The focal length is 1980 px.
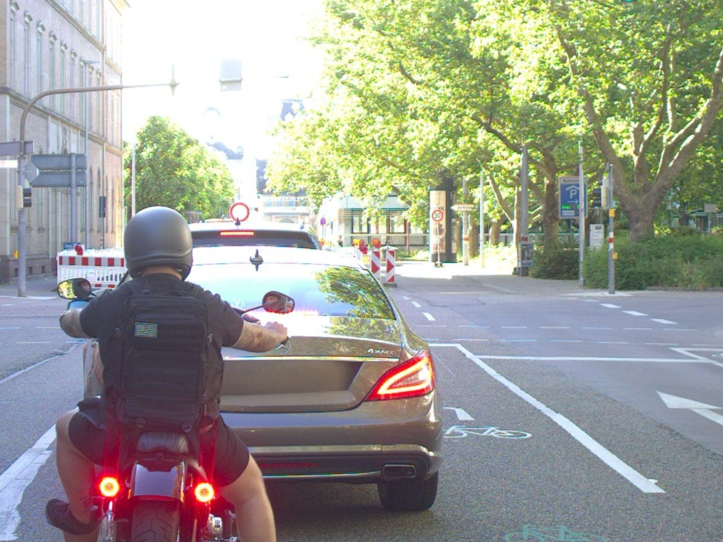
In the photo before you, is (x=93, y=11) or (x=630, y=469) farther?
(x=93, y=11)

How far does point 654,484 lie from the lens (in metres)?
12.3

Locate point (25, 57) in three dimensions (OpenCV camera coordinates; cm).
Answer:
(-1028, -650, 6051)

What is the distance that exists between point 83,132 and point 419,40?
13.2 m

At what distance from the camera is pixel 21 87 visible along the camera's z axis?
60371 millimetres

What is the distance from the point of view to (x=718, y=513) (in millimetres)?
10990

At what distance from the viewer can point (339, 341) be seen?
9842 mm

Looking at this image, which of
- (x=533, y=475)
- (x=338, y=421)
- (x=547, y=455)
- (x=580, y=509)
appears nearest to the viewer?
(x=338, y=421)

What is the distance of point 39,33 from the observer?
6403 cm

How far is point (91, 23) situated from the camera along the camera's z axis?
7849 cm

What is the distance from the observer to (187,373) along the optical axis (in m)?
7.08

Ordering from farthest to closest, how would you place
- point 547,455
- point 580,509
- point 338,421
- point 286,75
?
point 286,75
point 547,455
point 580,509
point 338,421

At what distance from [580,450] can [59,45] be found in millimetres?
57452

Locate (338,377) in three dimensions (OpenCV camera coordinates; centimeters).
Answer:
(-11, 52, 972)

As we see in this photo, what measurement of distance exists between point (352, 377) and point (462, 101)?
64375 mm

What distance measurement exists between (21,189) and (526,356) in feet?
124

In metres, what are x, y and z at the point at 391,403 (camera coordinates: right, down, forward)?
(0.15, 0.65, 9.78)

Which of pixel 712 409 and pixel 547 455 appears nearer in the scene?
pixel 547 455

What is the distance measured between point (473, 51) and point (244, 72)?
1867 cm

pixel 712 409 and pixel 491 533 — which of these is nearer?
pixel 491 533

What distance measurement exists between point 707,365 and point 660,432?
867cm

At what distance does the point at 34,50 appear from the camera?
63.1 m

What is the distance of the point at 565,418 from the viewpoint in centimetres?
1652
